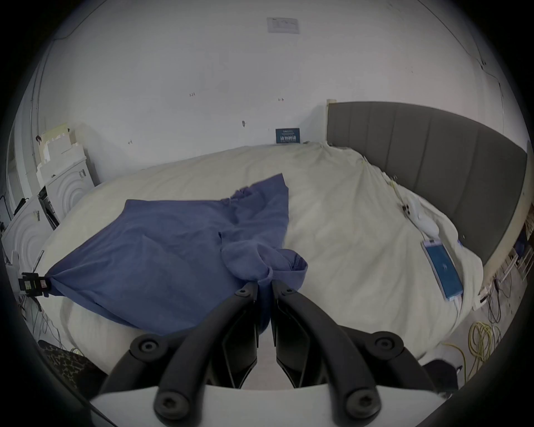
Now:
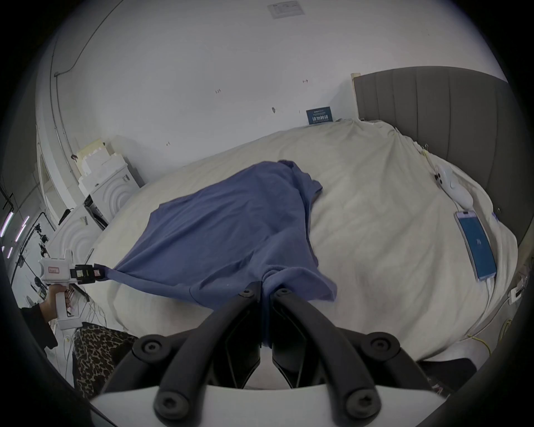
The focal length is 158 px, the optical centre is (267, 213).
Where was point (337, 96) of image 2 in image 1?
[309, 119]
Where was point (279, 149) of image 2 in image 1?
[245, 166]
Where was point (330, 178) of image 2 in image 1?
[301, 203]
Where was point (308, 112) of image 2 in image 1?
[277, 130]
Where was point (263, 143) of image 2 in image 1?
[228, 156]
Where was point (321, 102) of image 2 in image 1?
[291, 122]
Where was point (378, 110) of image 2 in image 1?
[348, 138]
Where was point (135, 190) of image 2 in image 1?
[89, 188]
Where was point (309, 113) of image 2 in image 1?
[277, 132]
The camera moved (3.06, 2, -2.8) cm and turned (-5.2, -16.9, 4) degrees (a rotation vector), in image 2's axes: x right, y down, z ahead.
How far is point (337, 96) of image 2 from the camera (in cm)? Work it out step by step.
In image 1: (309, 119)
Lens distortion: too large to triangulate
Depth by eye ≈ 84.3 cm
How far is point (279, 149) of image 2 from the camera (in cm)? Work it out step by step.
In image 1: (245, 166)
Lens distortion: small
With the camera's turn undone = (245, 166) rotated by (5.2, 16.9, -4) degrees = (288, 150)
Shift in x = 288 - 279 = 9 px, too small to triangulate
Depth by eye ≈ 66.7 cm
